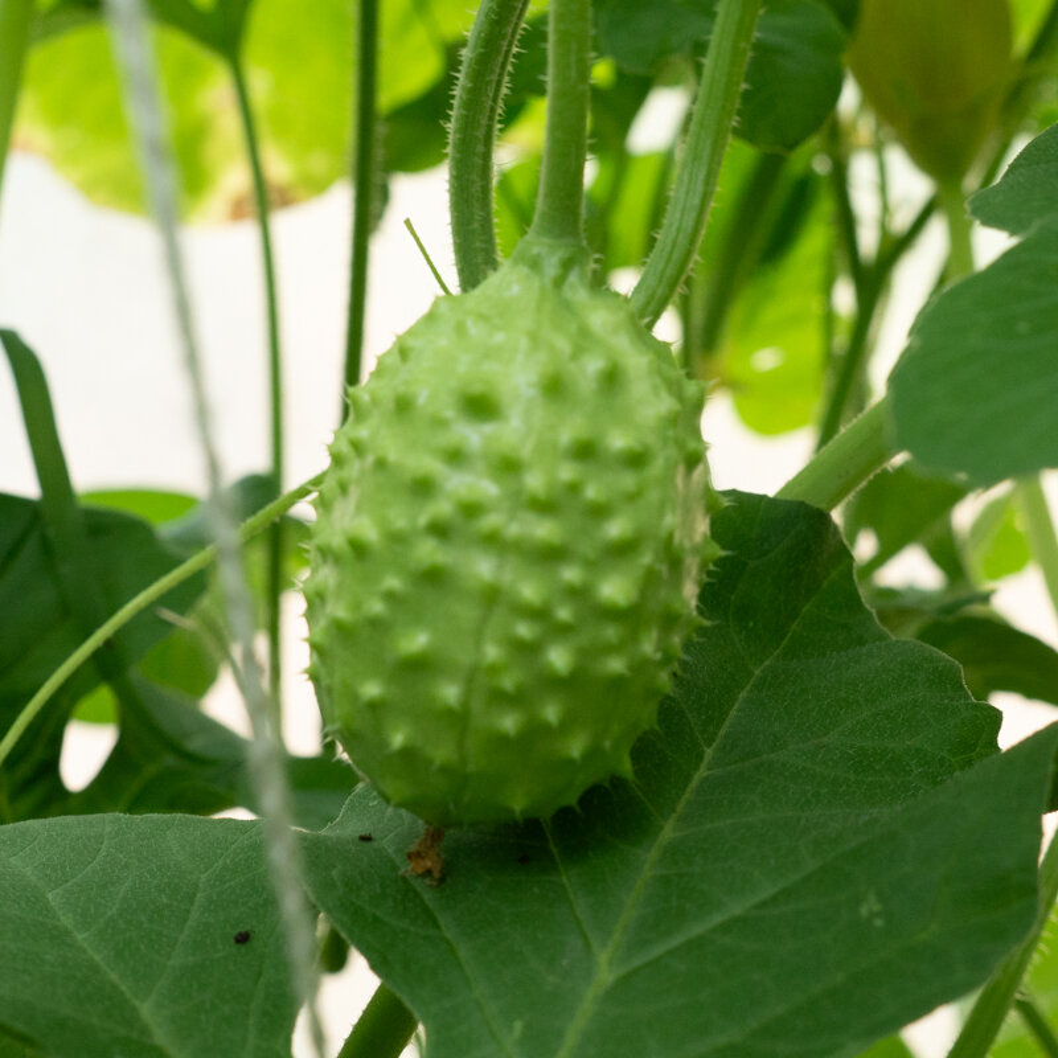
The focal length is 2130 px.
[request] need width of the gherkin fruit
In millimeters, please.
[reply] Approx. 36 mm
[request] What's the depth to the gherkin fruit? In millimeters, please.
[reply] Approx. 197 mm
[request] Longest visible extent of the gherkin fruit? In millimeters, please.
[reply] Approx. 54 mm
